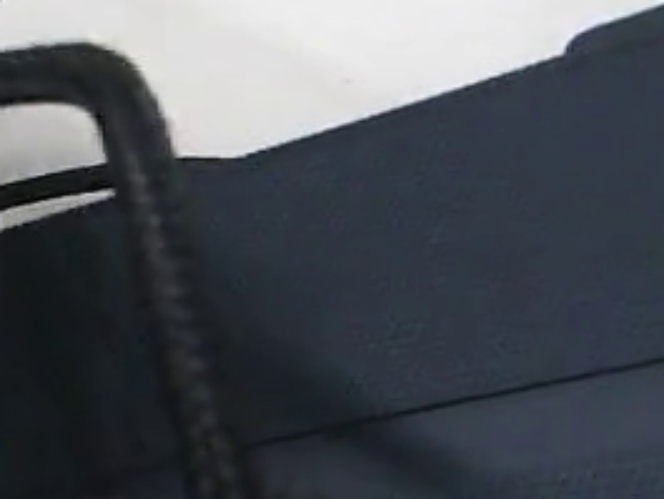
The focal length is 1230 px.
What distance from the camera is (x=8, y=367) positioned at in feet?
0.708

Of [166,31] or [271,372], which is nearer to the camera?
[271,372]

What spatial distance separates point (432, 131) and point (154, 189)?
3.91 inches

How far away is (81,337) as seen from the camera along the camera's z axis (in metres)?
0.214

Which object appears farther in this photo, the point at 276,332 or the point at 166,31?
the point at 166,31

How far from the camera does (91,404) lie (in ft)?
0.678

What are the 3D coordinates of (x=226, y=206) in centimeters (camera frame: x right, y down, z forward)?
(-1.8, -0.8, 21.7)

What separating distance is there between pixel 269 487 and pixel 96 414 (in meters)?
0.035

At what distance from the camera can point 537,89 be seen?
0.208 m

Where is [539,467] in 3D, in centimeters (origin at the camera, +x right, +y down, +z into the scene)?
(2.9, 3.1, 17.8)

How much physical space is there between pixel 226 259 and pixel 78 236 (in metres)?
0.032

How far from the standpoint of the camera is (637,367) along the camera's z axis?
0.590 feet

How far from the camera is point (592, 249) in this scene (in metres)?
0.190

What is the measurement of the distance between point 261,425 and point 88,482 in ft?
0.102

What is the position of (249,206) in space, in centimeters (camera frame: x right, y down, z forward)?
(-1.4, -0.7, 21.6)

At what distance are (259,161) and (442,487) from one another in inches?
2.72

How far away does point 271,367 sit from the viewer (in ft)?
0.654

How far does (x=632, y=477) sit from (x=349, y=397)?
0.043 meters

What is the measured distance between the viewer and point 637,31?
20.8 centimetres

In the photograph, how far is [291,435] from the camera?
193 millimetres
